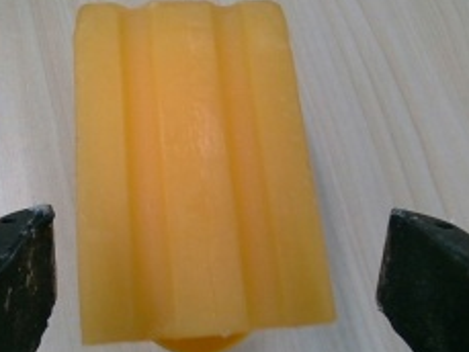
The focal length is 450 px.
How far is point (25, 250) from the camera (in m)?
0.080
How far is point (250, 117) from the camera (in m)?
0.138
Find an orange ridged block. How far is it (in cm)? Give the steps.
Location: (201, 262)
Edges: (77, 182), (313, 174)
Size in pixels = √((313 − 77)² + (182 − 174)²) = 236 px
Real size ≈ 7.0 cm
Distance = focal length × real size / size in pixels = 450 × 7.0 / 236 = 13.3 cm
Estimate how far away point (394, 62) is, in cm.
24.4
